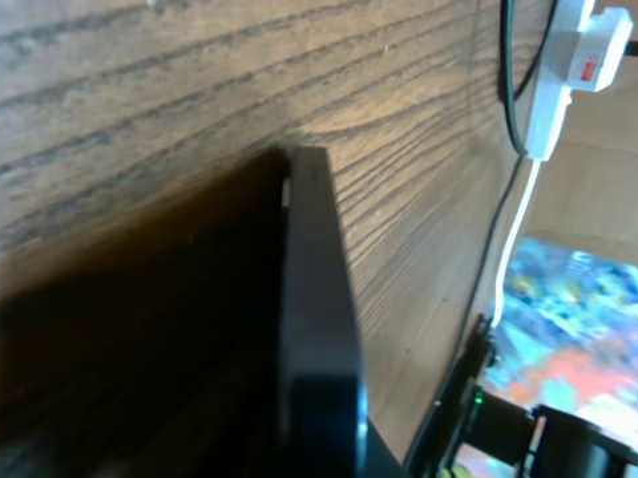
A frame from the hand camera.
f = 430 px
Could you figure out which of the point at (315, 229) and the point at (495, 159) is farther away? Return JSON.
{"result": "point at (495, 159)"}
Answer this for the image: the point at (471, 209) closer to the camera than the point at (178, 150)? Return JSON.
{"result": false}
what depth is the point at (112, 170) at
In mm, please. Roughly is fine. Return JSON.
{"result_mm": 63}
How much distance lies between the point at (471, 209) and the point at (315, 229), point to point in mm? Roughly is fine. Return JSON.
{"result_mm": 268}
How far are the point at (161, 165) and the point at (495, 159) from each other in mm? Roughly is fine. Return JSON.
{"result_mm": 318}
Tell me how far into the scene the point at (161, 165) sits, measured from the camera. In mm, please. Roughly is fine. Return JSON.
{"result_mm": 70}
